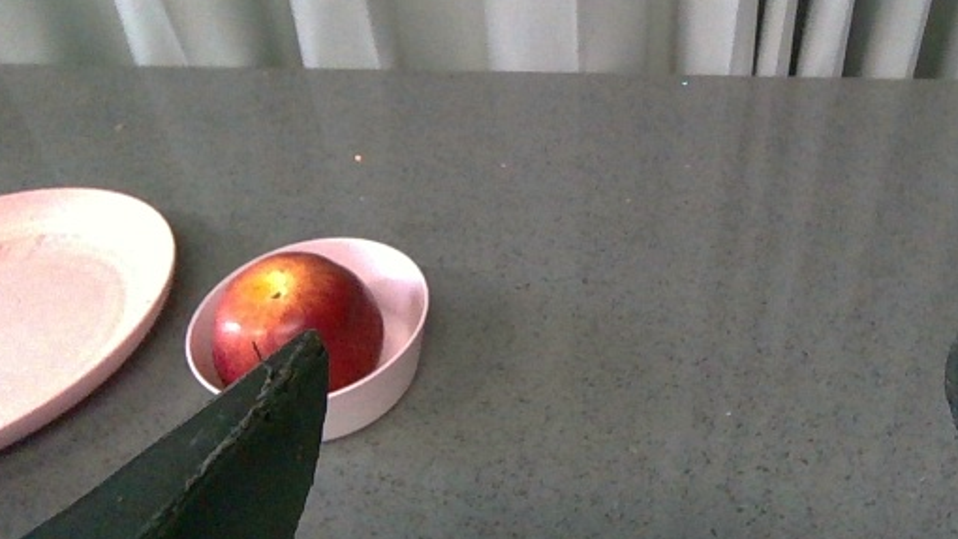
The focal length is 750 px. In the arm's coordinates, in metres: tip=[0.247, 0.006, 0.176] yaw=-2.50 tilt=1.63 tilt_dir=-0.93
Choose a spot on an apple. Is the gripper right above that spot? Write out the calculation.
Apple: pixel (284, 295)
Where the gripper would land: below the picture
Offset right in the picture ≈ -0.150 m
Offset up in the picture ≈ 0.215 m
Picture right, in the arm's axes = (cos(yaw), sin(yaw)) = (cos(-2.50), sin(-2.50)) = (-0.801, -0.598)
Picture up, in the arm's axes = (-sin(yaw), cos(yaw)) = (0.598, -0.801)
Move = offset right * picture right + offset up * picture up = -0.150 * (-0.801, -0.598) + 0.215 * (0.598, -0.801) = (0.249, -0.083) m
New position = tip + move = (0.247, 0.006) + (0.249, -0.083) = (0.496, -0.077) m
Distance to move = sqrt(0.249^2 + (-0.083)^2) = 0.262 m
Lined up (within 0.02 m)? 0.262 >= 0.02, so no
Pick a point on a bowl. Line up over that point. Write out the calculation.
Bowl: pixel (397, 286)
Where the gripper would land: below the picture
Offset right in the picture ≈ -0.116 m
Offset up in the picture ≈ 0.278 m
Picture right, in the arm's axes = (cos(yaw), sin(yaw)) = (cos(-2.50), sin(-2.50)) = (-0.801, -0.598)
Picture up, in the arm's axes = (-sin(yaw), cos(yaw)) = (0.598, -0.801)
Move = offset right * picture right + offset up * picture up = -0.116 * (-0.801, -0.598) + 0.278 * (0.598, -0.801) = (0.259, -0.153) m
New position = tip + move = (0.247, 0.006) + (0.259, -0.153) = (0.506, -0.147) m
Distance to move = sqrt(0.259^2 + (-0.153)^2) = 0.301 m
Lined up to begin with (within 0.02 m)? 0.301 >= 0.02, so no
